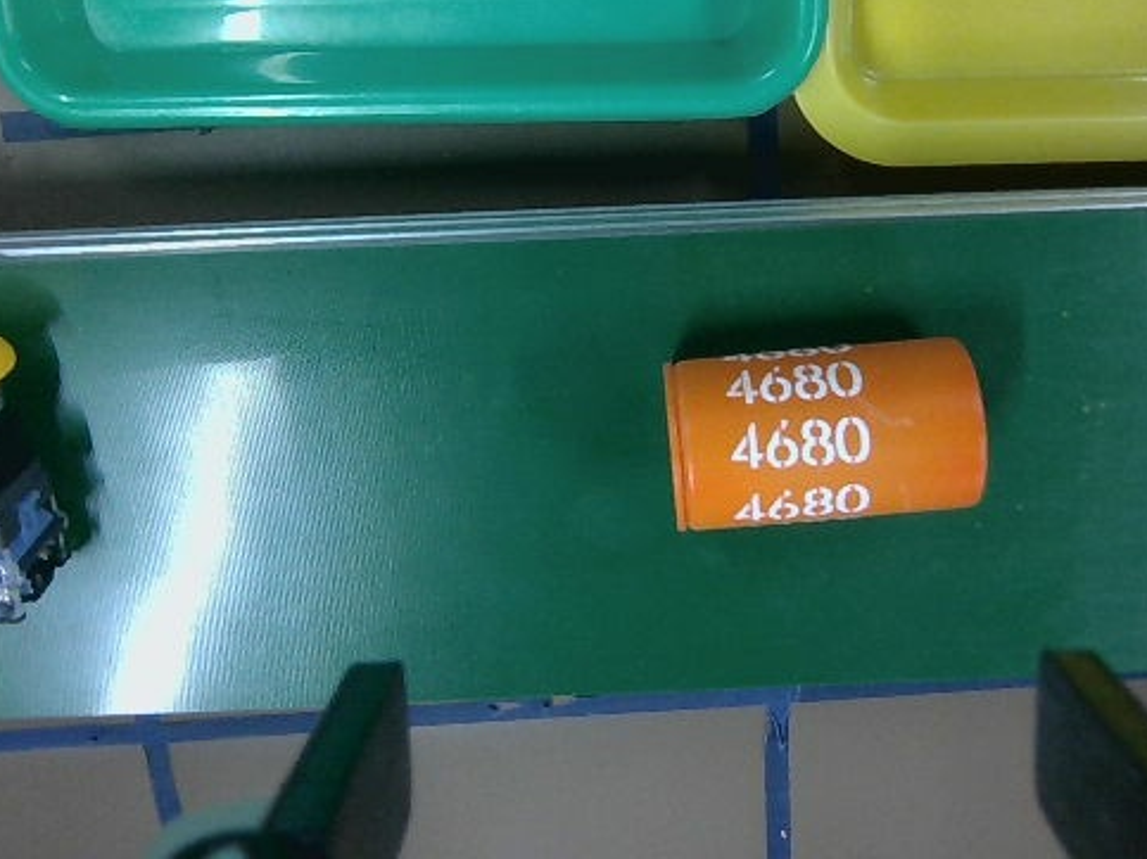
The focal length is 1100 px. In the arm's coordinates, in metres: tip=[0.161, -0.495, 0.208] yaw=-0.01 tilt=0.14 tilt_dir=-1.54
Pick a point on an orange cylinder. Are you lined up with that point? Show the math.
Orange cylinder: pixel (822, 433)
Spot straight below the gripper: (676, 383)
Offset right in the image ≈ 0.038 m
Offset up in the image ≈ -0.012 m
Image right, in the arm's axes = (cos(yaw), sin(yaw)) = (cos(-0.01), sin(-0.01)) = (1.000, -0.010)
Image up, in the arm's axes = (-sin(yaw), cos(yaw)) = (0.010, 1.000)
Move = offset right * image right + offset up * image up = 0.038 * (1.000, -0.010) + (-0.012) * (0.010, 1.000) = (0.038, -0.012) m
Goal = tip + move = (0.161, -0.495) + (0.038, -0.012) = (0.199, -0.507) m
Distance to move = sqrt(0.038^2 + (-0.012)^2) = 0.040 m
Lined up (within 0.02 m)? 0.040 >= 0.02, so no
